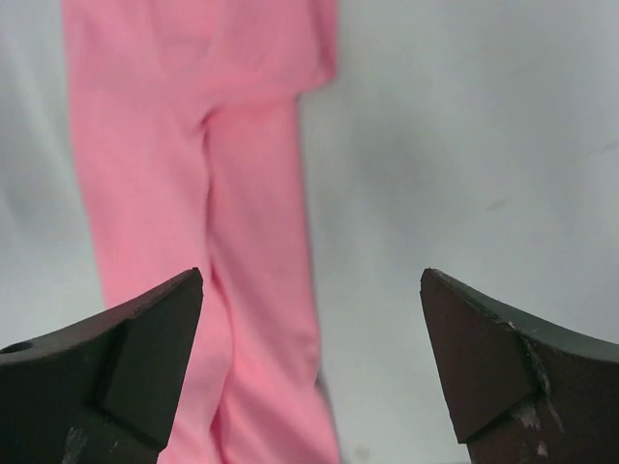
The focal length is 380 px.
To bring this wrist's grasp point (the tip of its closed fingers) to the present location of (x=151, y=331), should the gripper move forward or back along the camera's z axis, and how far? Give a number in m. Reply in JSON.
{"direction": "back", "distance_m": 0.046}

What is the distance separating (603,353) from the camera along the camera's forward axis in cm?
6.7

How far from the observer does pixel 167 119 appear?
282mm

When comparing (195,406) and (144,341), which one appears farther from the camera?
(195,406)

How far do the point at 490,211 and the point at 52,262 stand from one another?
382mm

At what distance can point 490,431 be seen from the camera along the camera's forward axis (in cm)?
9.2

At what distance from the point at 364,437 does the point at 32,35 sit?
16.95 inches

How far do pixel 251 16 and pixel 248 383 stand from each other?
0.258 meters

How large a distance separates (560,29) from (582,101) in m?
0.040

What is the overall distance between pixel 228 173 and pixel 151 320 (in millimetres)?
185

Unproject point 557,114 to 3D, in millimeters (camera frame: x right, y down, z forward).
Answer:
(133, -65, 204)

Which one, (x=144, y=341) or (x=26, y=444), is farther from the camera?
(x=144, y=341)

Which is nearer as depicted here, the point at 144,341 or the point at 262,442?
the point at 144,341

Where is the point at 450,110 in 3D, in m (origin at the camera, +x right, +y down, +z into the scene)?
(0.080, -0.073, 0.222)

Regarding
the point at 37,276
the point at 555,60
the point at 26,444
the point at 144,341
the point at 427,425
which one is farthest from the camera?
the point at 37,276

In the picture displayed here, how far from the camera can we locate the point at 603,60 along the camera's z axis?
193mm

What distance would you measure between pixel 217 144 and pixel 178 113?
3.9 cm

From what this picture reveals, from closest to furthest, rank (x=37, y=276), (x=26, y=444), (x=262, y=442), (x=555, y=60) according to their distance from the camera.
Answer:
1. (x=26, y=444)
2. (x=555, y=60)
3. (x=262, y=442)
4. (x=37, y=276)

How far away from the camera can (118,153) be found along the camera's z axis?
30.4 cm

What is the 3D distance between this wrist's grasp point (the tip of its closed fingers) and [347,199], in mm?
112

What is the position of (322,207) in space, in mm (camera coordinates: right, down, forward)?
(6, -19, 258)

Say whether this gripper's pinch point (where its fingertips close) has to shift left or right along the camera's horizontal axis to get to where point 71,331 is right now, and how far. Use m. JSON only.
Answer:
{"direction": "left", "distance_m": 0.056}

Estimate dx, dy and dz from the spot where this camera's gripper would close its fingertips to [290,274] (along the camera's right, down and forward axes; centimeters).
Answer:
(-1.5, 1.1, 11.8)

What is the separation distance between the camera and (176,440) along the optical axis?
1.079ft

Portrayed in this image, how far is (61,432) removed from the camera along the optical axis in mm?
68

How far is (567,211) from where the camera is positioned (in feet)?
0.687

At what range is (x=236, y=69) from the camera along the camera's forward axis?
0.256 meters
